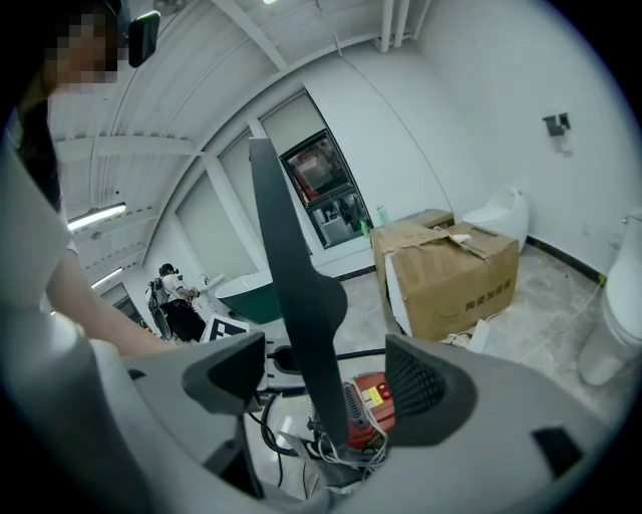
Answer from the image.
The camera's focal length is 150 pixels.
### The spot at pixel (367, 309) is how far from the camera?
1.30 metres

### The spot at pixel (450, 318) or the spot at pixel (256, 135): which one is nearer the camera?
The spot at pixel (450, 318)

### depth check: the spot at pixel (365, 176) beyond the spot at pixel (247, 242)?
No

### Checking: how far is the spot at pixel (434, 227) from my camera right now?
1.02 metres

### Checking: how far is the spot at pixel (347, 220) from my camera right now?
1.95 metres

